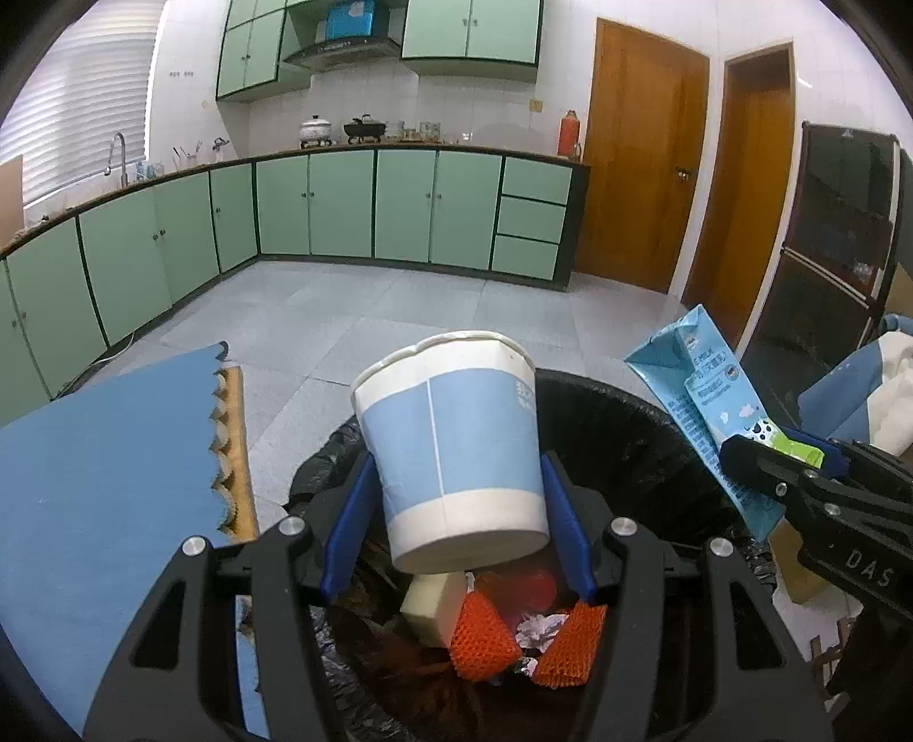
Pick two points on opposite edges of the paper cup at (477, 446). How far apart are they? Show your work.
Real span ~ 5.1 cm
Edges: (378, 472), (537, 431)
Apparent span = sqrt((537 - 378)**2 + (472 - 431)**2) = 164 px
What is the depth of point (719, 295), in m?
1.82
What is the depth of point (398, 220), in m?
1.92
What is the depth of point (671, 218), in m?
2.06
